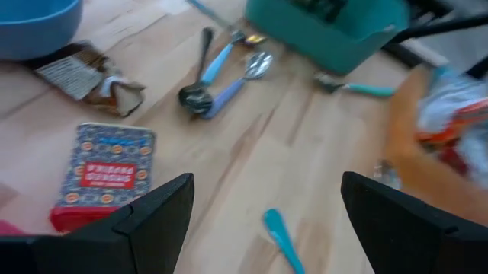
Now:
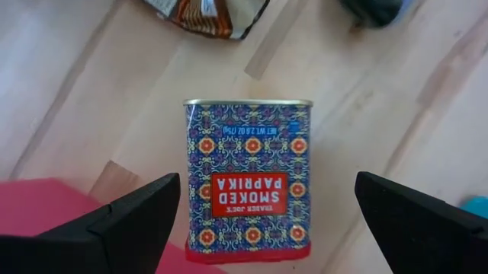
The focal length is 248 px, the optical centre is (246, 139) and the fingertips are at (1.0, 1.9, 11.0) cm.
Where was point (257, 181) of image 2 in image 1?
[116, 168]
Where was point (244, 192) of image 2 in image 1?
[106, 174]
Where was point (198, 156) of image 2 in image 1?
[80, 150]
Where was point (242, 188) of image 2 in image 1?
[106, 171]
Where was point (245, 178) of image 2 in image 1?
[108, 166]
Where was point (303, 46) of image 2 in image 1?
[162, 124]
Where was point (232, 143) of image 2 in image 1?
[104, 146]
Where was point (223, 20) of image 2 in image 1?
[114, 101]
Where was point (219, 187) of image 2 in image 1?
[89, 169]
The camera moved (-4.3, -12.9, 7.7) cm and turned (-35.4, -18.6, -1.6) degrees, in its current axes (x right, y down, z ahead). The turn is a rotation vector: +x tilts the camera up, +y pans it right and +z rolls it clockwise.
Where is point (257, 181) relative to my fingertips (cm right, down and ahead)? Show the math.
Match in image 1: (116, 168)
Lens distortion: small
Without the rotation = (116, 168) rotated by (35.4, 18.6, 1.6) degrees = (200, 5)
Parallax in y = 5 - 181 = -176 px
Pixels from centre = 5 - 139 = -134 px
Depth = (focal length * move down - pixels from centre * move ahead) / parallax = (248 * (-12.9) - (-134) * 7.7) / (-176) = (-3199.2 - (-1031.8)) / (-176) = -2167.4 / (-176) = 12.3 cm
Right of the camera = (x - centre x) * depth / focal length = (257 - 246) * 12.3 / 248 = 0.5 cm
Down from the camera = (y - centre y) * depth / focal length = (181 - 139) * 12.3 / 248 = 2.1 cm
From the fingertips = (right, down, depth) - fingertips = (0.5, 2.1, 12.3) - (1.0, 1.9, 11.0) = (-0.5, 0.2, 1.3) cm
Between the fingers? maybe
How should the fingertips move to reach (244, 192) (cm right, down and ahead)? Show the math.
Match in image 1: (106, 174)
Lens distortion: small
Without the rotation = (106, 174) rotated by (35.4, 18.6, 1.6) degrees = (192, 12)
Parallax in y = 12 - 192 = -180 px
Pixels from centre = 12 - 139 = -127 px
Depth = (focal length * move down - pixels from centre * move ahead) / parallax = (248 * (-12.9) - (-127) * 7.7) / (-180) = (-3199.2 - (-977.9)) / (-180) = -2221.3 / (-180) = 12.3 cm
Right of the camera = (x - centre x) * depth / focal length = (244 - 246) * 12.3 / 248 = -0.1 cm
Down from the camera = (y - centre y) * depth / focal length = (192 - 139) * 12.3 / 248 = 2.6 cm
From the fingertips = (right, down, depth) - fingertips = (-0.1, 2.6, 12.3) - (1.0, 1.9, 11.0) = (-1.1, 0.7, 1.3) cm
Between the fingers? maybe
